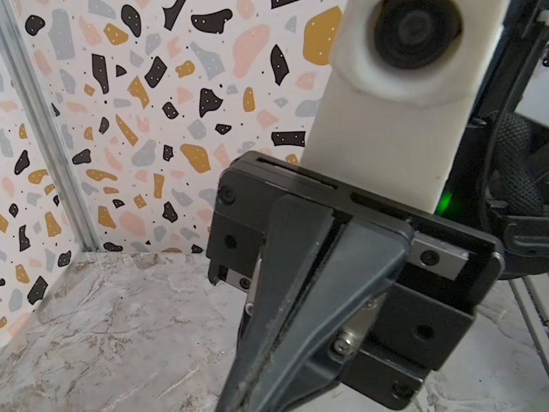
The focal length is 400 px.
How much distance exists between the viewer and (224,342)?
1.805 feet

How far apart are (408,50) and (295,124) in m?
0.559

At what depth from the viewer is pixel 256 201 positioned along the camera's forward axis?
6.28 inches

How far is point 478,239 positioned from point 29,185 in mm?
724

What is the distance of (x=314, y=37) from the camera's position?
2.052 ft

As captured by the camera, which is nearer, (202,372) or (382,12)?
(382,12)

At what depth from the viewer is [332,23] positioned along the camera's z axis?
61.7cm

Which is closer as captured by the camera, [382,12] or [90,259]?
[382,12]

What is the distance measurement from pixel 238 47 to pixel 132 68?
0.178m

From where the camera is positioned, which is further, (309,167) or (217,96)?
(217,96)

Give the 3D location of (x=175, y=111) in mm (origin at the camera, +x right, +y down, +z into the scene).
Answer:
(-171, -146, 684)

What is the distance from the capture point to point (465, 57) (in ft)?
0.406

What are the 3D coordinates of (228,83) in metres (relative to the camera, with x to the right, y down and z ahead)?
(-0.080, -0.174, 0.659)

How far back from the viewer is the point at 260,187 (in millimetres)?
157

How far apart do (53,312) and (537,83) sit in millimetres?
666

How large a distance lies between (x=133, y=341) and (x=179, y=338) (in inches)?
2.87

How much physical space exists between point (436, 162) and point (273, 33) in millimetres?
518

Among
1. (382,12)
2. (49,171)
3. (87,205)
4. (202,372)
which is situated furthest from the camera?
(87,205)

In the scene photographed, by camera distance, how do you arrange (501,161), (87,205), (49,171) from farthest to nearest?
(87,205) → (49,171) → (501,161)

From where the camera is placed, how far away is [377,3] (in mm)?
125

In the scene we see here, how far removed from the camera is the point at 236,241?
0.176 meters

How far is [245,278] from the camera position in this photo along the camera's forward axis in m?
0.187

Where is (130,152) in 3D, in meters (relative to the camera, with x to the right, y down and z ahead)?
(-0.270, -0.093, 0.726)
